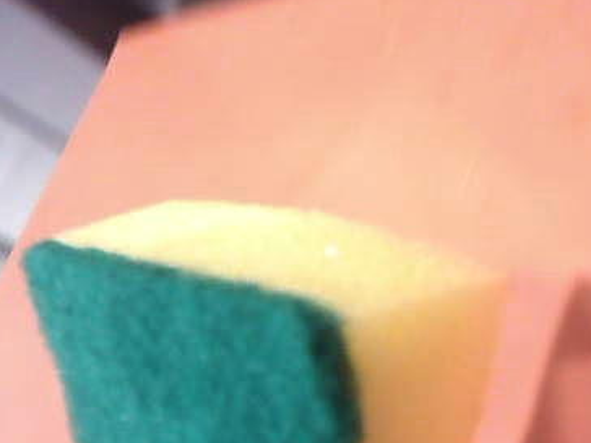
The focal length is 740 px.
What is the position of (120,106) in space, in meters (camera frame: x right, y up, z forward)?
(-0.114, 0.076, 0.518)

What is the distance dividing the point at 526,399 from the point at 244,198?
19.2cm

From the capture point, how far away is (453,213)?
271 mm

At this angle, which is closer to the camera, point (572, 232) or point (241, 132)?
point (572, 232)

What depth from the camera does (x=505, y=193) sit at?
0.260 meters

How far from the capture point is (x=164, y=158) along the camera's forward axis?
442 mm

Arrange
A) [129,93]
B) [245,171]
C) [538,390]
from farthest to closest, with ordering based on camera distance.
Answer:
[129,93] → [245,171] → [538,390]

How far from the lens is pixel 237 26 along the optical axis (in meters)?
0.462

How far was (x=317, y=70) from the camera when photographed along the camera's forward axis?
381 millimetres

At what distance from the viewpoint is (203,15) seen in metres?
0.502

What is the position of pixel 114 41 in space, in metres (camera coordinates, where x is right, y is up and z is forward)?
(-0.146, 0.147, 0.645)

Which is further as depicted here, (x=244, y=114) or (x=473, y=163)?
(x=244, y=114)

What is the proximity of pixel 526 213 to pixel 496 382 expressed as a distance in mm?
62

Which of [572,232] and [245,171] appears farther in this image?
[245,171]

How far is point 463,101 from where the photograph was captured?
29.8 centimetres

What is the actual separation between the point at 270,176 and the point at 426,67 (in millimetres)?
91

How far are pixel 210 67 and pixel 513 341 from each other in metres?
0.293

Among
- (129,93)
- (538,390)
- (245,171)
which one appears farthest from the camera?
(129,93)

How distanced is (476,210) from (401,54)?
4.21 inches

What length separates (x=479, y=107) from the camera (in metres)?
0.291

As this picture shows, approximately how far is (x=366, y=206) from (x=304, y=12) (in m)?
0.159

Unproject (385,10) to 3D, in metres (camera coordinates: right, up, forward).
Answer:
(0.044, 0.103, 0.368)

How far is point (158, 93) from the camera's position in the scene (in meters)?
0.489
